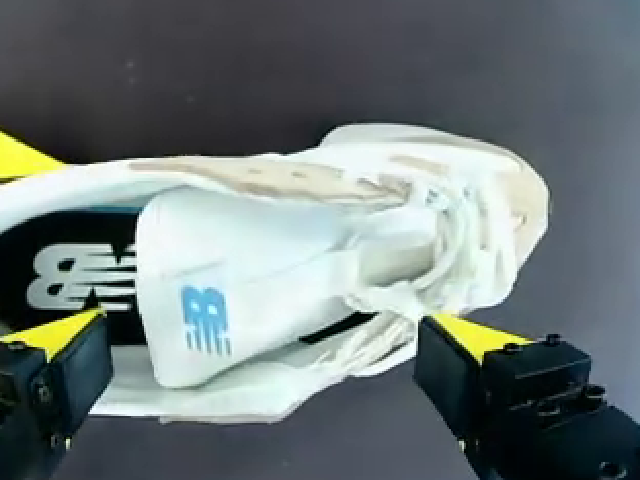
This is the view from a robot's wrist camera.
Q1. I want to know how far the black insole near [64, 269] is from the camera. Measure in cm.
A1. ~15 centimeters

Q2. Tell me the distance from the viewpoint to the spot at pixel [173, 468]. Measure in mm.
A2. ~222 millimeters

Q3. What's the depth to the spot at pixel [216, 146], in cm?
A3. ~21 centimeters

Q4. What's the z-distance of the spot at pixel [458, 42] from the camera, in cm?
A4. ~24 centimeters

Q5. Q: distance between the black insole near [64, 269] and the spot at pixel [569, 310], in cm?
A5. ~34 centimeters

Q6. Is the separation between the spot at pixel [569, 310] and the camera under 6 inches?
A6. no

